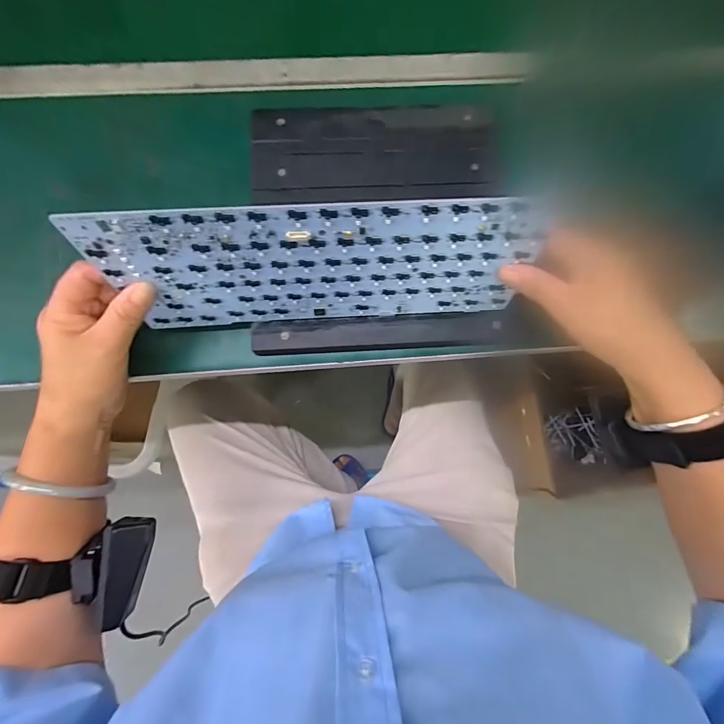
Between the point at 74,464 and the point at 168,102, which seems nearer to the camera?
the point at 74,464

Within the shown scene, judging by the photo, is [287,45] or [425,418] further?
[287,45]

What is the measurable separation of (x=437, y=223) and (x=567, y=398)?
373 millimetres

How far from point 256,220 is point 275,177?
0.159 meters

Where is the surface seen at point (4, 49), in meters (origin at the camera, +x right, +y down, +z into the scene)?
(-1.130, -0.990, 1.187)

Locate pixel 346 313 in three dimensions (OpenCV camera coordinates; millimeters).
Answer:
(-14, -43, 327)

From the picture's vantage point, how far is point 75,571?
0.256m

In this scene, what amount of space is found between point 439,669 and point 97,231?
0.321 metres

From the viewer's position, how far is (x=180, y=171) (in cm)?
39.1

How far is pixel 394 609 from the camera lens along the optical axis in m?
0.245

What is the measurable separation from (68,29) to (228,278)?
1839 mm

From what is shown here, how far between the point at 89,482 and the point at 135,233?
0.194m

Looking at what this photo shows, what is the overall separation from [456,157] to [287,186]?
17.2 cm

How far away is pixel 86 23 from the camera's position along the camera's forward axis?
4.562 feet

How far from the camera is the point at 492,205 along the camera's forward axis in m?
0.230

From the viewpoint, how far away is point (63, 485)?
27.4 centimetres

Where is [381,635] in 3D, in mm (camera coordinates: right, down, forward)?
(12, 167, 226)

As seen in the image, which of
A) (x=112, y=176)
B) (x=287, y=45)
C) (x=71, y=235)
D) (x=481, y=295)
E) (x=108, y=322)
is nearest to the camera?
(x=71, y=235)

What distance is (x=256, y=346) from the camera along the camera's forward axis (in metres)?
0.327

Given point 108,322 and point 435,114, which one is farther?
point 435,114

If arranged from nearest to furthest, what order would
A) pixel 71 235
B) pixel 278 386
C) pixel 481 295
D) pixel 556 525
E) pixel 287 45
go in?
1. pixel 71 235
2. pixel 481 295
3. pixel 556 525
4. pixel 278 386
5. pixel 287 45

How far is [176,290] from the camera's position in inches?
11.15

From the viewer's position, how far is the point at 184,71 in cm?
40.3
